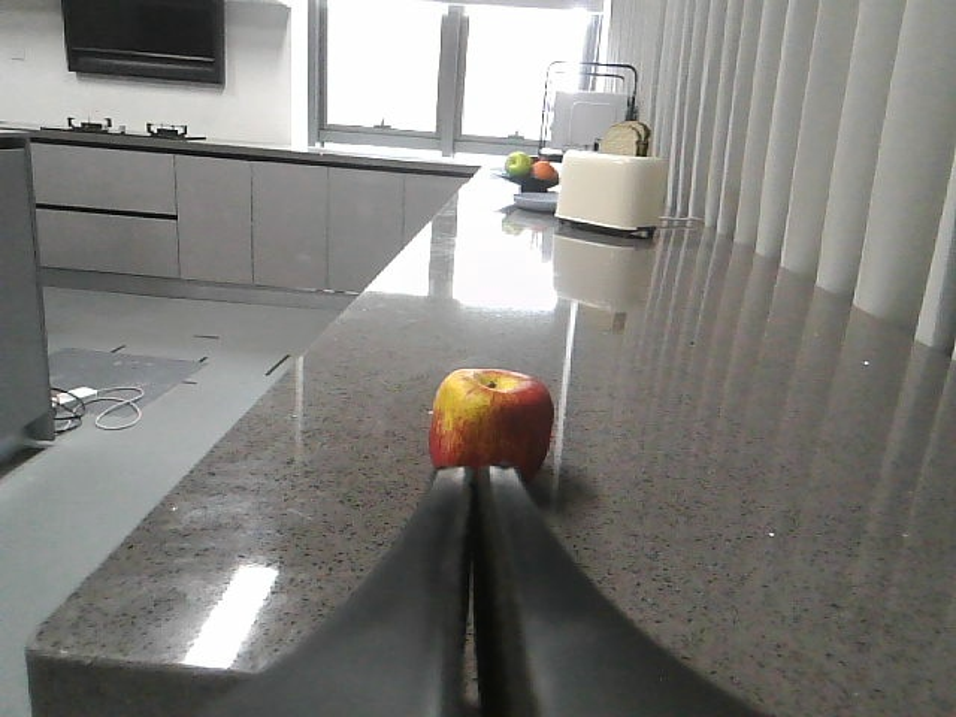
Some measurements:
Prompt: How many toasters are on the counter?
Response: There is one toaster on the counter.

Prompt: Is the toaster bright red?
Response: No, the toaster is cream-colored.

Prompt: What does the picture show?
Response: A gripper points at a fruit on a shiny speckled countertop in a kitchen, with a toaster, more fruit and cabinets in the background.

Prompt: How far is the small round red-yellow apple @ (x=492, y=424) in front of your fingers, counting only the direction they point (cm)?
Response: 25.5 cm

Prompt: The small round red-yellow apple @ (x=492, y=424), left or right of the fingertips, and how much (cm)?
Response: 1.1 cm to the right

